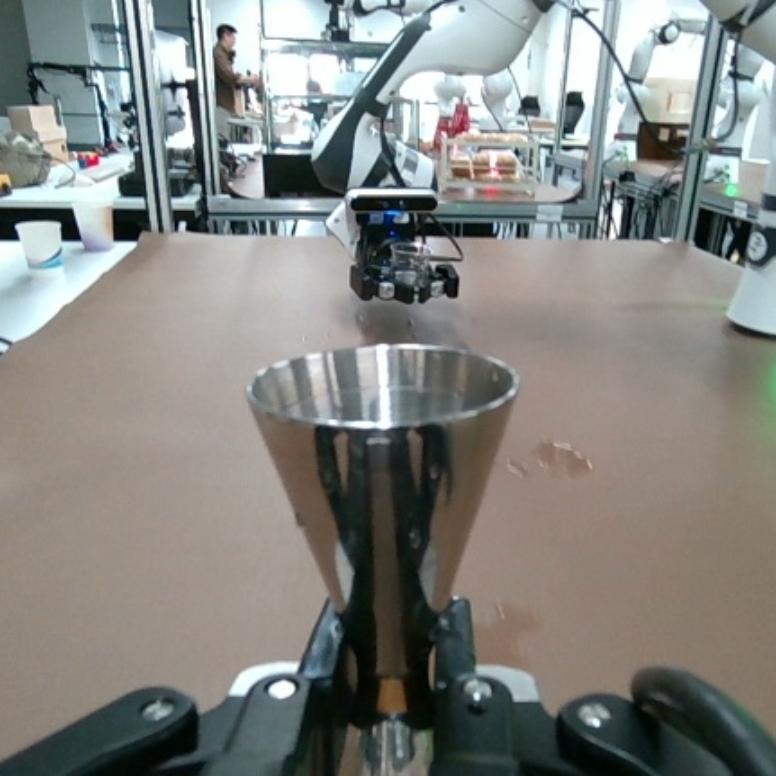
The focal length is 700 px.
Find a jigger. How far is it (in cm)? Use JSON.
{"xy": [384, 434], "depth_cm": 10.2}
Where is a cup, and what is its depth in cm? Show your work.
Position in the image: (40, 236)
Opposite edges: (38, 222), (38, 272)
Size in pixels = 272 - 222 = 50 px
Physical size ≈ 8.2 cm
Depth = focal length · physical size / size in pixels = 700 · 8.2 / 50 = 114.8 cm
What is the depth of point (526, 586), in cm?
45.5
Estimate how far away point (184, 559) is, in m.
0.465
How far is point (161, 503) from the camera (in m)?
0.527
